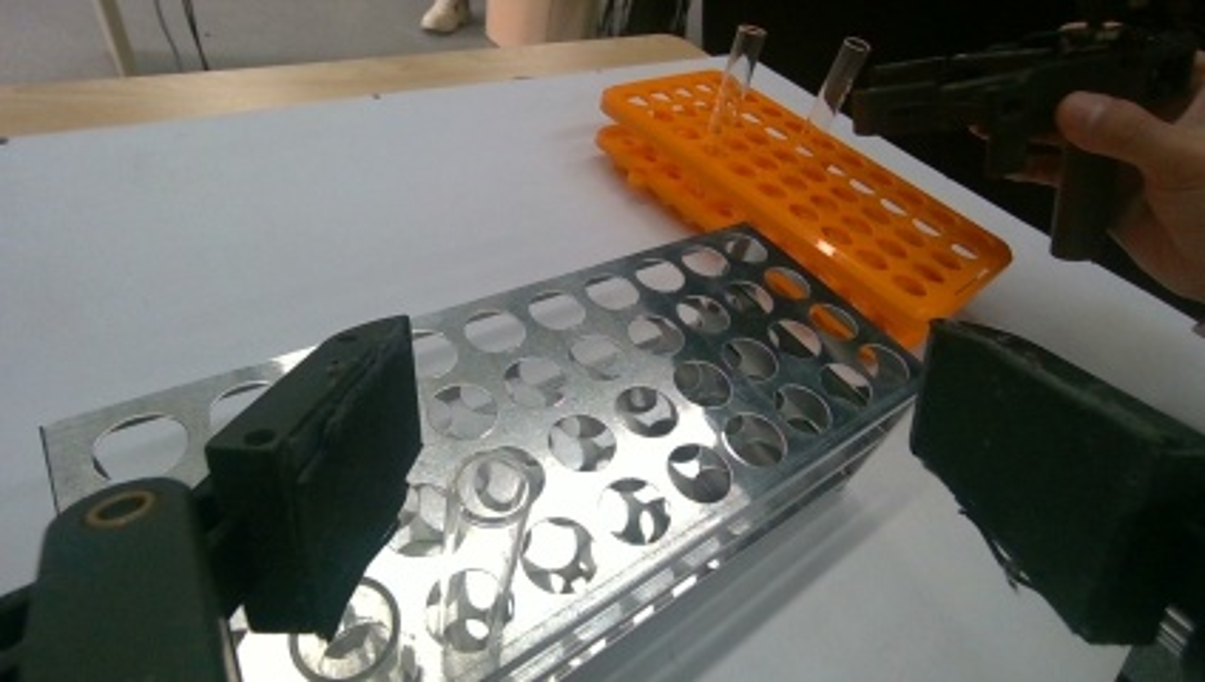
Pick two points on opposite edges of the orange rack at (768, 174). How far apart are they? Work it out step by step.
True size ≈ 24.1 cm
Edges: (610, 89), (963, 301)
Size in pixels = √((963 − 610)² + (301 − 89)²) = 412 px
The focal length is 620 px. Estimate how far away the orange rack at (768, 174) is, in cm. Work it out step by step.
Depth = focal length × true size ÷ size in pixels = 620 × 24.1 ÷ 412 = 36.3 cm
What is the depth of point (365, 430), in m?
0.076
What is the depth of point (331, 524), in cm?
6.9
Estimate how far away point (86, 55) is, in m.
1.661
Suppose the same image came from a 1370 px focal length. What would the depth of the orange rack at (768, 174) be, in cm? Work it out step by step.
Depth = focal length × true size ÷ size in pixels = 1370 × 24.1 ÷ 412 = 80.1 cm
